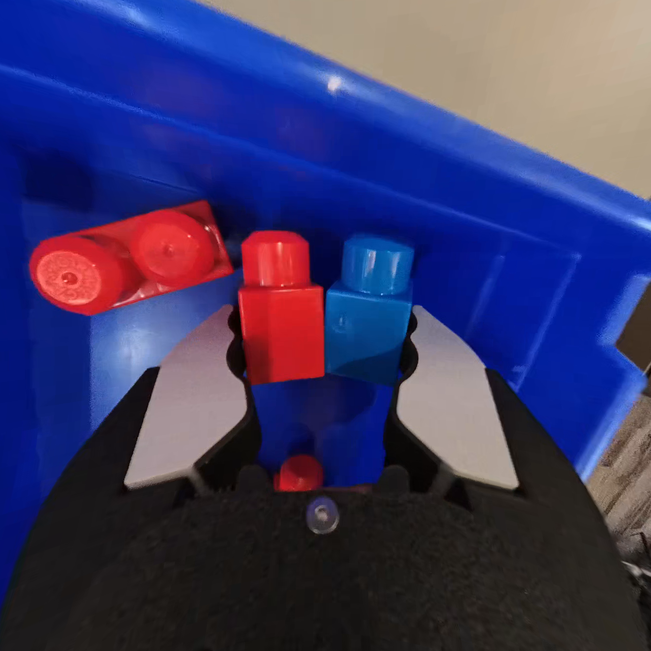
### Tell me if point 85,124 is beyond 0.11 metres from the camera.
No

### Report the depth value at point 596,570. In meters, please.
~0.05 metres

### Estimate how far from the lens point 591,339 is. In meters, please.
~0.08 metres

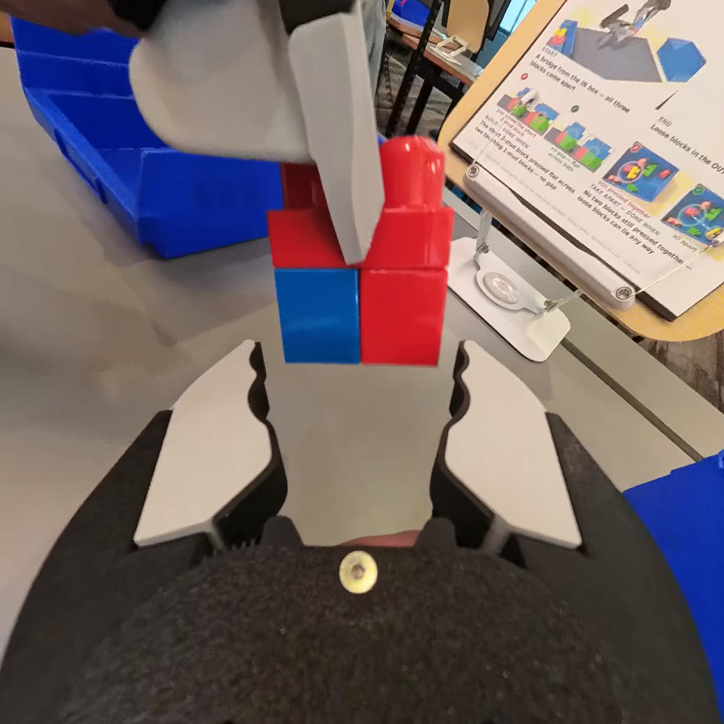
### Tell me if point 222,72 is beyond 0.2 metres from the camera.
No

### Report the depth value at point 720,360. In meters, please.
~2.43 metres

### Estimate how far from the lens point 470,172 is. In meters, please.
~0.33 metres

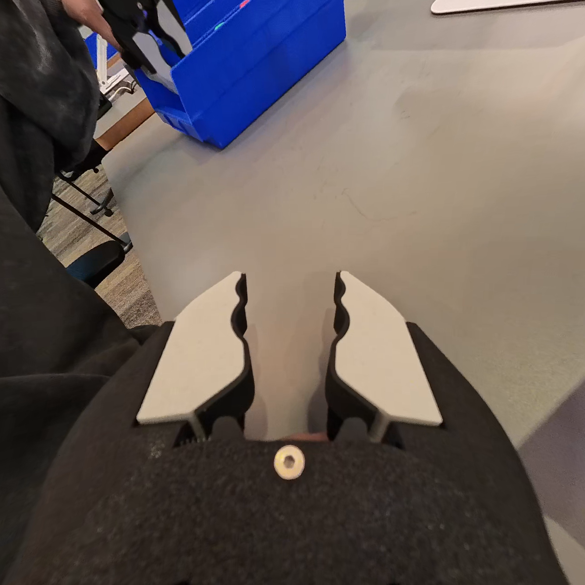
### Tell me if point 347,138 is beyond 0.1 metres from the camera.
Yes

### Report the depth value at point 337,246. In meters, please.
~0.20 metres

### Estimate how far from the lens point 269,360 is. In meters, please.
~0.18 metres

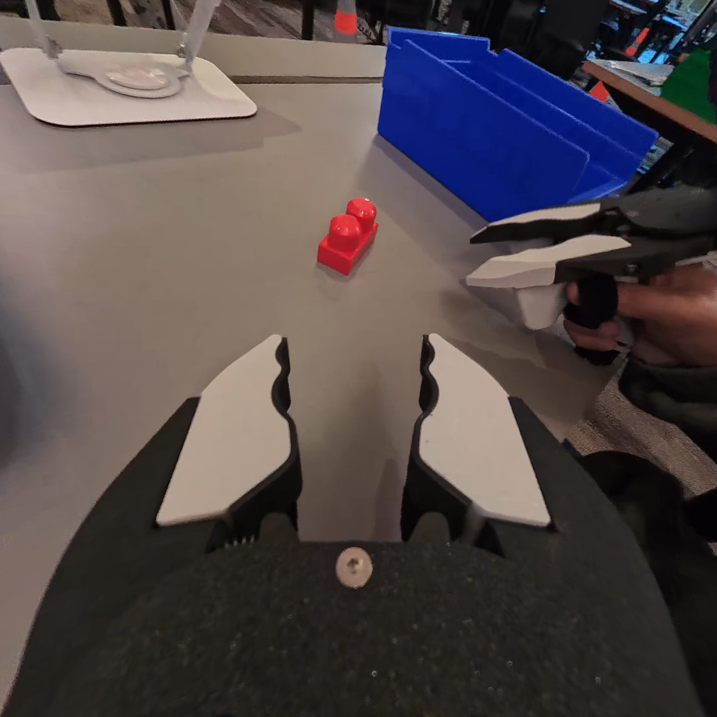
### Tell me if point 90,276 is beyond 0.5 metres from the camera.
No

### Report the depth value at point 62,378. In meters, please.
~0.17 metres

### Estimate how far from the lens point 116,118 is. In meters, please.
~0.31 metres

